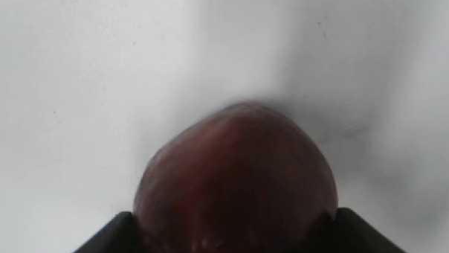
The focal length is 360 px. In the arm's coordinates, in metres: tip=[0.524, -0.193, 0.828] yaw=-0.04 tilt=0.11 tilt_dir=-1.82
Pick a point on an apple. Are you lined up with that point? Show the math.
Apple: pixel (234, 185)
Where the gripper would land: (236, 240)
Offset right in the picture ~ 0.000 m
Offset up in the picture ~ 0.029 m
Picture right, in the arm's axes = (cos(yaw), sin(yaw)) = (cos(-0.04), sin(-0.04)) = (0.999, -0.040)
Picture up, in the arm's axes = (-sin(yaw), cos(yaw)) = (0.040, 0.999)
Move = offset right * picture right + offset up * picture up = 0.000 * (0.999, -0.040) + 0.029 * (0.040, 0.999) = (0.001, 0.029) m
Target = tip + move = (0.524, -0.193) + (0.001, 0.029) = (0.525, -0.164) m
Length of the move = sqrt(0.001**2 + 0.029**2) = 0.029 m
Lined up (within 0.02 m)? 0.029 >= 0.02, so no
